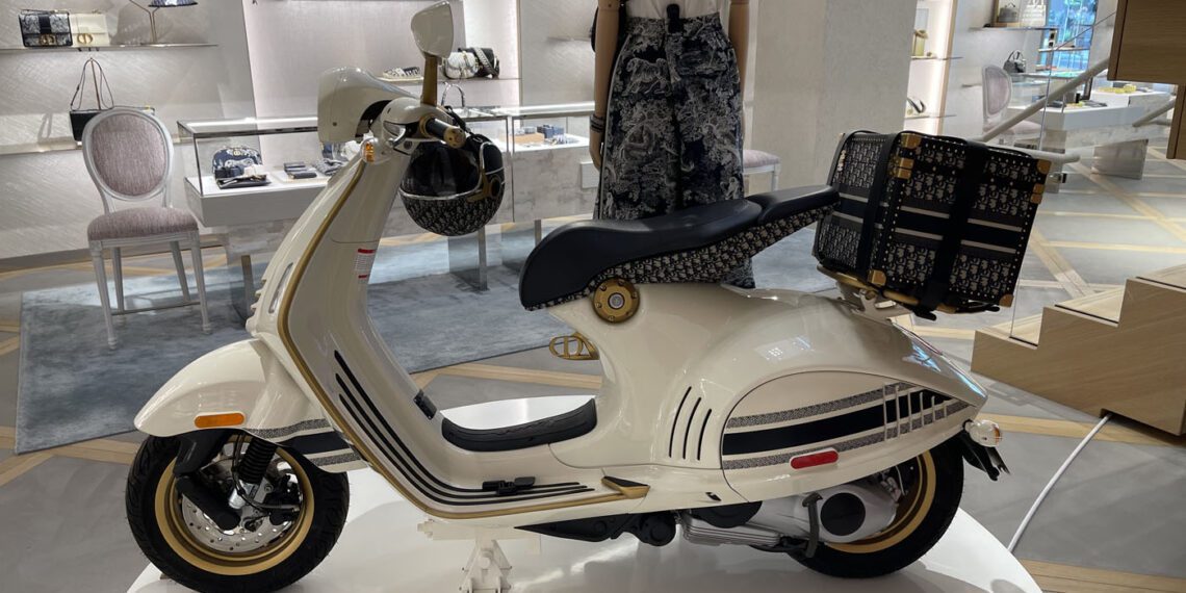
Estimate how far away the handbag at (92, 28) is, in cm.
472.3
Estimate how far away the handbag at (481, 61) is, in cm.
565.2
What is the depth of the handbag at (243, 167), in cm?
348.8
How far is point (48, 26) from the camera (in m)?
4.660
